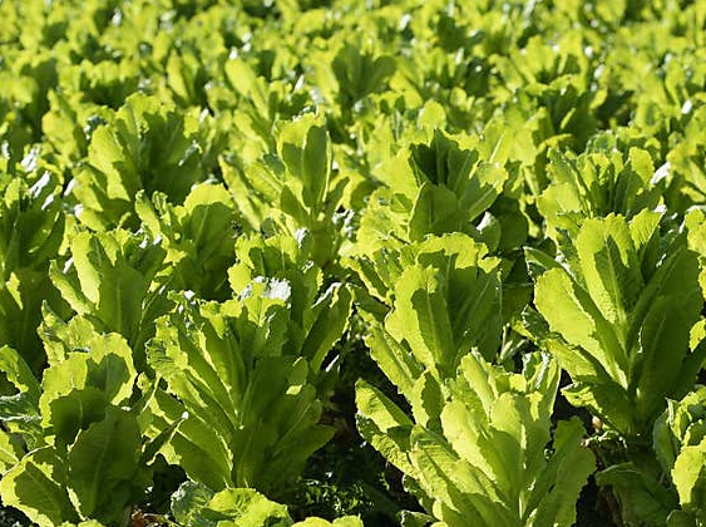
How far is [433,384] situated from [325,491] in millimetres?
591

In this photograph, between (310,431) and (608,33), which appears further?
(608,33)

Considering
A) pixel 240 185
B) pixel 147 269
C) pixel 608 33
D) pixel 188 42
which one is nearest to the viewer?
pixel 147 269

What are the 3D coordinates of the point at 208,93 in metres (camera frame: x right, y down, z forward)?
(-0.55, -0.64, 4.93)

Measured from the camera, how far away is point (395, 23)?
682 centimetres

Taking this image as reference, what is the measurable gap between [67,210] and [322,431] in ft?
4.49

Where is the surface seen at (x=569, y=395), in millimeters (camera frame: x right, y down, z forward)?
(470, 287, 2780)

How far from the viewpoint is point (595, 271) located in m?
2.71

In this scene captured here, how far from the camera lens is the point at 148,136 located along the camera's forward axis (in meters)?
3.97

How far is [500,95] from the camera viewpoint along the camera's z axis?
17.2ft

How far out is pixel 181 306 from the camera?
273 centimetres

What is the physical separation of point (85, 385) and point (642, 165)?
5.23 ft

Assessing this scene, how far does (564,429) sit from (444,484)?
9.7 inches

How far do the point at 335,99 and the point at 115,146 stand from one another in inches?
52.4

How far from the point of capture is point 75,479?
2539mm

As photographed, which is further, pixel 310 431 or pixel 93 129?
pixel 93 129

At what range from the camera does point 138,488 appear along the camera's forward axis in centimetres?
266

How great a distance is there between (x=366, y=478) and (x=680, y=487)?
1011 mm

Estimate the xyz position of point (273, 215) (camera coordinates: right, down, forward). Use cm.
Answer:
(-22, -14, 369)

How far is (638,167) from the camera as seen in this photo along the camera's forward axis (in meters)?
3.35

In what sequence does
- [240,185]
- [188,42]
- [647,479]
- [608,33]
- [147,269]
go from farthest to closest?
[608,33] → [188,42] → [240,185] → [147,269] → [647,479]

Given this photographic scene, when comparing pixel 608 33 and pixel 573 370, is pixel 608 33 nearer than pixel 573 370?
No

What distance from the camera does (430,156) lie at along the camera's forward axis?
339 centimetres
